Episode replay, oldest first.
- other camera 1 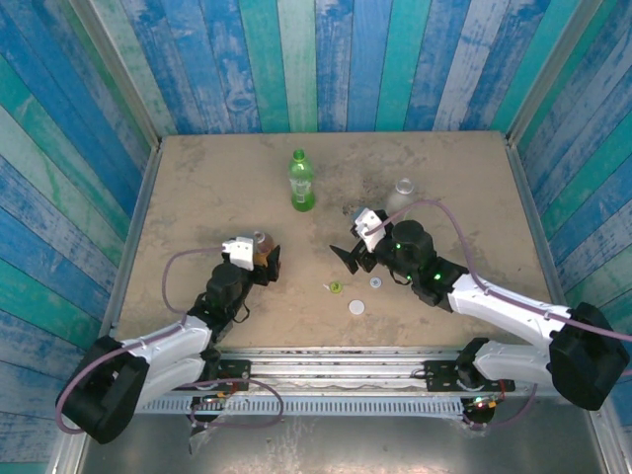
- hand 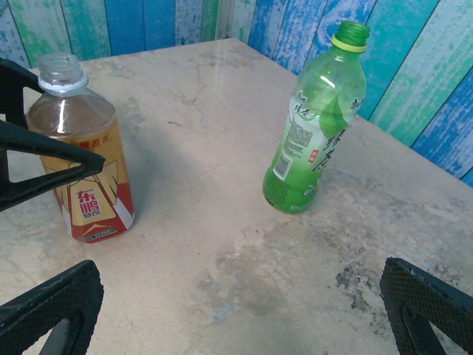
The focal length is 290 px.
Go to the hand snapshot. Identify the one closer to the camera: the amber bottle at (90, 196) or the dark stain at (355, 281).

Looks like the amber bottle.

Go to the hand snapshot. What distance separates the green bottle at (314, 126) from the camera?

About 275 mm.

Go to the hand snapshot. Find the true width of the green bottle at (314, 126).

Looks like 61 mm.

